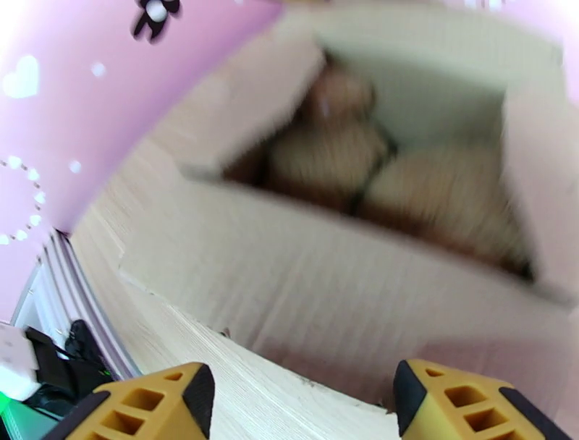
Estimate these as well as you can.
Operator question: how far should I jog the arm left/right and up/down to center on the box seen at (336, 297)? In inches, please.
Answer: 0.5 inches to the right, then 0.3 inches up
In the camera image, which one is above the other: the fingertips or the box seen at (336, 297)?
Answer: the box seen at (336, 297)
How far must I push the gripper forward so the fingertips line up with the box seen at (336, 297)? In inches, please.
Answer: 1.3 inches
